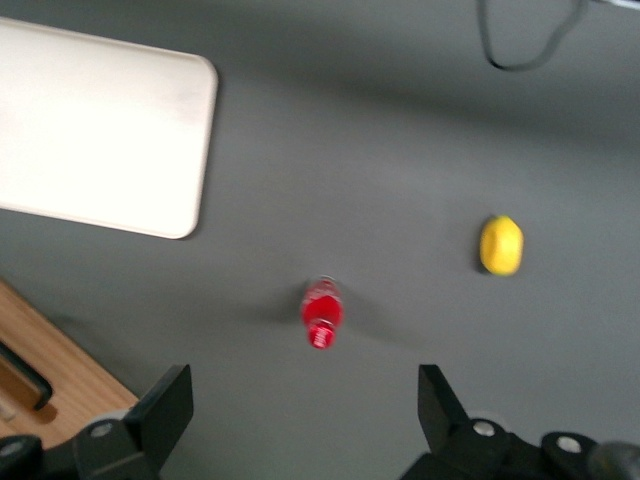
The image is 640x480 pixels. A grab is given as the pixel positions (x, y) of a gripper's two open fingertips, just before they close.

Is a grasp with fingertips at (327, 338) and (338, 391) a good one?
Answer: No

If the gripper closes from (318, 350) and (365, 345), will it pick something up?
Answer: No

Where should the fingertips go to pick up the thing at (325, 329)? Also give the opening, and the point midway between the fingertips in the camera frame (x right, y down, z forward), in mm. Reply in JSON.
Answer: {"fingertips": [[292, 328], [349, 323]], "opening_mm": 65, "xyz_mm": [-4, 98, 443]}

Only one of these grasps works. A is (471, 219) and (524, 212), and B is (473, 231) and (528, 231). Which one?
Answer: B

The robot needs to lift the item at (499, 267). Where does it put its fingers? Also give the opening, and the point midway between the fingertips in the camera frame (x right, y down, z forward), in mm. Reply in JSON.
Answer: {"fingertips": [[473, 244], [524, 244]], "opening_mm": 76, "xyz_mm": [259, 6, 569]}

